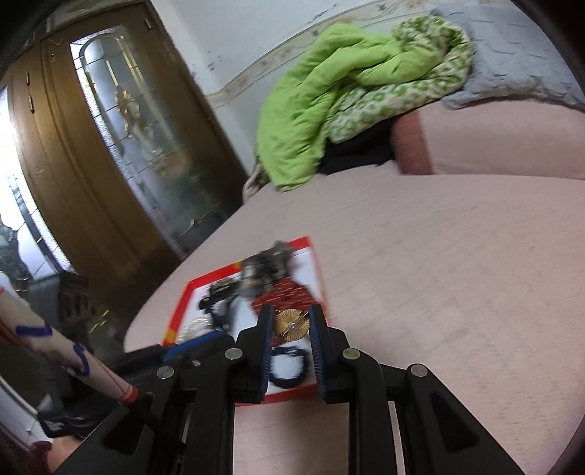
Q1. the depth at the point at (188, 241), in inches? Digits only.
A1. 39.5

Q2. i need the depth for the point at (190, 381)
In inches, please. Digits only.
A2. 2.6

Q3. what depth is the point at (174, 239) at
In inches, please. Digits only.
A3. 37.4

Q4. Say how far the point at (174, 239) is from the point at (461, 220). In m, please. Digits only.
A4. 1.052

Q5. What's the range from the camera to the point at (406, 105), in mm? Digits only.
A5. 429

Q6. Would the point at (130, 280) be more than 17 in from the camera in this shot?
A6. yes

